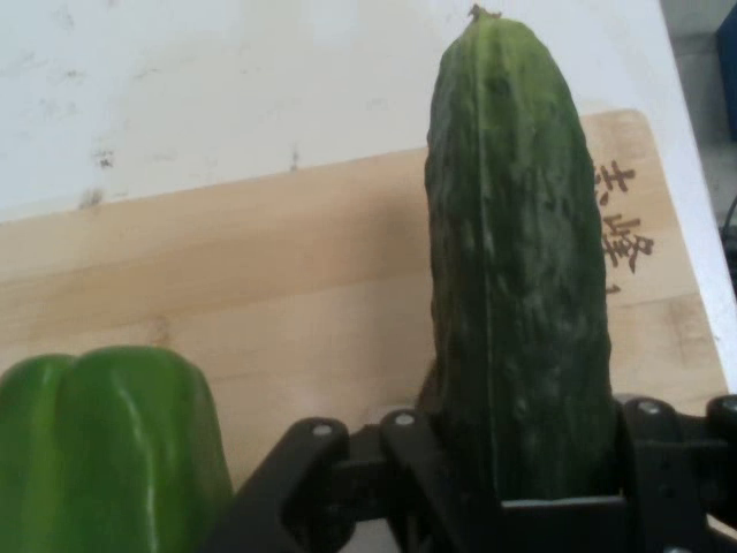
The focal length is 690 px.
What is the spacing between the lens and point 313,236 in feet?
0.790

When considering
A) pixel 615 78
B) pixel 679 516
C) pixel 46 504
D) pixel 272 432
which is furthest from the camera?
pixel 615 78

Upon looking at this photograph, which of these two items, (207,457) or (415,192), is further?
(415,192)

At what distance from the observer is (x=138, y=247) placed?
0.246 m

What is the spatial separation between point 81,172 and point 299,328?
118 millimetres

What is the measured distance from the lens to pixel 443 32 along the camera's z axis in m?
0.285

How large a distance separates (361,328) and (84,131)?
0.477 feet

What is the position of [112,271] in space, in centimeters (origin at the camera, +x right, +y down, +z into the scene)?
(-9.0, -0.1, 24.4)

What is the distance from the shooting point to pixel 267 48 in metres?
0.289

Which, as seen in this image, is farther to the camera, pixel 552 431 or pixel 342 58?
pixel 342 58

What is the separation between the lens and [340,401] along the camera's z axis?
22.5cm

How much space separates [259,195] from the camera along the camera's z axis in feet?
0.811

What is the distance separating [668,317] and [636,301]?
0.011 metres

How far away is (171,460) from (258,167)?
5.54 inches

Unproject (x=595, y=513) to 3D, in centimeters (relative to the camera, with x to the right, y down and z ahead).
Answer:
(3.5, 3.7, 10.9)

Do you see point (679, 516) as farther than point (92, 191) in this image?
No

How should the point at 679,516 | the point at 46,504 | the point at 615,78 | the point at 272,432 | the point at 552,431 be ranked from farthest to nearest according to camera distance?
the point at 615,78 > the point at 272,432 > the point at 46,504 > the point at 552,431 > the point at 679,516

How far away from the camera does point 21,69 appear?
11.56 inches

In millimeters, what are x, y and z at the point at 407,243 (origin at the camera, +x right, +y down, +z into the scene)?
(13, -11, 237)

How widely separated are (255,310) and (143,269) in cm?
4.3

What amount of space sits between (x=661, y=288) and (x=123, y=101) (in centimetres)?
21.6

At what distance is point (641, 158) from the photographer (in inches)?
9.17

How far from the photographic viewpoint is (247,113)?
11.08 inches
